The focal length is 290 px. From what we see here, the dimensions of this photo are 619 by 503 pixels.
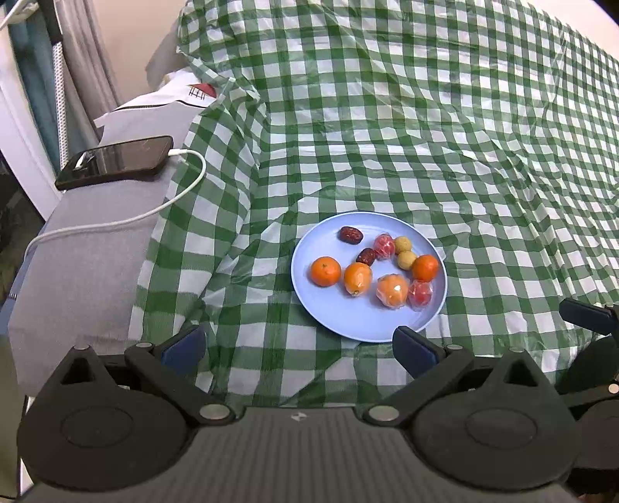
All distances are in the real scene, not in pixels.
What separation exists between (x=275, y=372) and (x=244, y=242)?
19.5cm

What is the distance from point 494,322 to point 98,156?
1.828 feet

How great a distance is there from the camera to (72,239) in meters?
0.216

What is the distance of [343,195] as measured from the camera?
1.523ft

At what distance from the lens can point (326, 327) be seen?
325 mm

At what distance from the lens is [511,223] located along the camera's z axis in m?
0.410

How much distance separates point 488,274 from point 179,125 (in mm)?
501

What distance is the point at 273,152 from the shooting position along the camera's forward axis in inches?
22.02

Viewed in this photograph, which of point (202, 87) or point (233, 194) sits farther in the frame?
point (202, 87)

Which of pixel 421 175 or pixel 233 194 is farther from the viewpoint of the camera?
pixel 421 175

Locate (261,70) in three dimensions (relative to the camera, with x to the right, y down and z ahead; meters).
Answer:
(-0.085, -0.408, 0.528)

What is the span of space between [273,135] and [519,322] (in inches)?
22.79

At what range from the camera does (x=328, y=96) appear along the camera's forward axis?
0.561 meters

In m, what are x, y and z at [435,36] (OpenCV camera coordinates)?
(0.315, -0.516, 0.464)

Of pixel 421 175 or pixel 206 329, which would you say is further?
pixel 421 175

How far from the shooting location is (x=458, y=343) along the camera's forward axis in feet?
0.976

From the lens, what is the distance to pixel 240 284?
0.363 metres

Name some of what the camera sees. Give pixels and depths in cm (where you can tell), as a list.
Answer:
- light blue plate [356,327]: 32.0 cm
- black phone [116,161]: 28.2 cm
- white charging cable [155,211]
- cloth [426,136]: 55.9 cm
